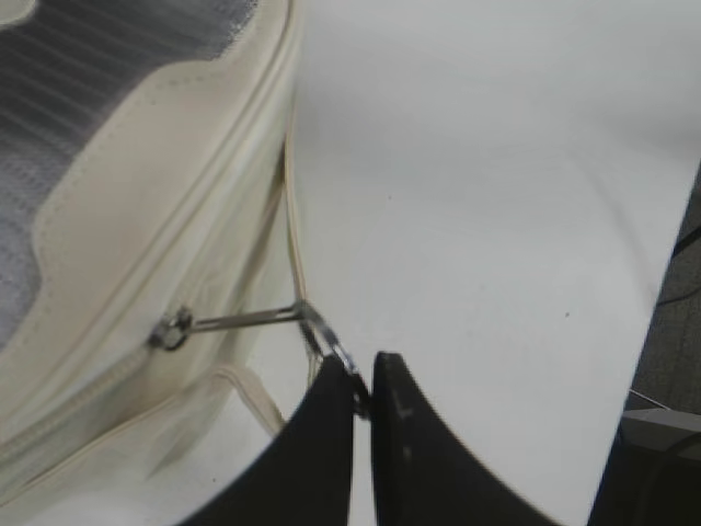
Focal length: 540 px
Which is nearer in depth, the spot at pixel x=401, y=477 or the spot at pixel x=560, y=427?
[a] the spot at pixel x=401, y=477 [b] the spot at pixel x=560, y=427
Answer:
a
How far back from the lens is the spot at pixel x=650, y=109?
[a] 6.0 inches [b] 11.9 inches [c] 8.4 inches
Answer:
b
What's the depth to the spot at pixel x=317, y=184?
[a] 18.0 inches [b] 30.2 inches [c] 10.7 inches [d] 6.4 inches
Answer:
c
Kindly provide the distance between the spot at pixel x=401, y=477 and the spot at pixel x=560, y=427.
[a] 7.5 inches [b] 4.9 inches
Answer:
a
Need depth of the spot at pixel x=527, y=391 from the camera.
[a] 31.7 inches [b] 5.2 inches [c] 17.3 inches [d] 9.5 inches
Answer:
d
